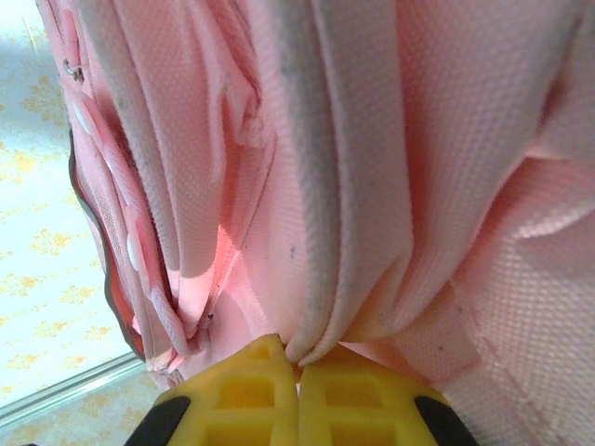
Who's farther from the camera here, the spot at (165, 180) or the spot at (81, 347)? The spot at (81, 347)
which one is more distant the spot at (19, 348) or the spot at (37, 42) The spot at (19, 348)
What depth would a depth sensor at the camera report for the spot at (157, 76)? 2.7 inches
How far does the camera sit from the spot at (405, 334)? 3.1 inches
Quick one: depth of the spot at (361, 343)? 3.4 inches
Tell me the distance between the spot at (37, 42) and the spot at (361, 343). 16.9 inches
